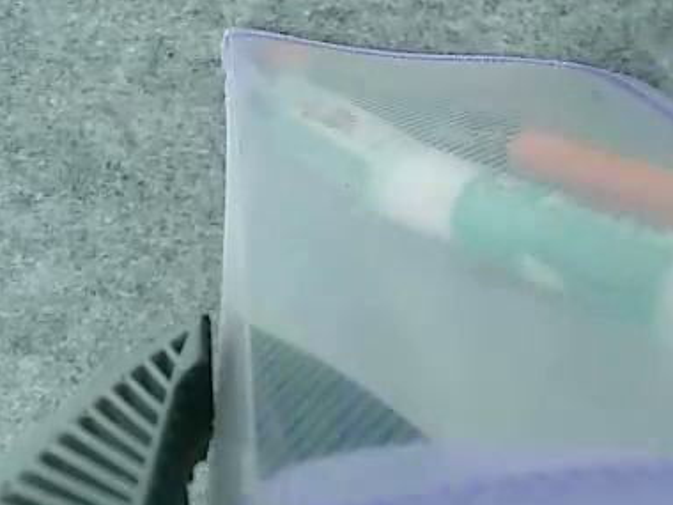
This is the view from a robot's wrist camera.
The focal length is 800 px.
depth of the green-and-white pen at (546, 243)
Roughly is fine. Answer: ~21 centimetres.
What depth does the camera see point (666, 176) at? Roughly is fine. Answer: ~24 centimetres.
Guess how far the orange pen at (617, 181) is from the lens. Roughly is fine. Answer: ~23 centimetres.
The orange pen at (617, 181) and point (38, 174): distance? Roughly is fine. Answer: ~18 centimetres.
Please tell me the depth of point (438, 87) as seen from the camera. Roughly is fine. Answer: ~26 centimetres.
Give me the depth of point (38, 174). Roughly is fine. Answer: ~26 centimetres.
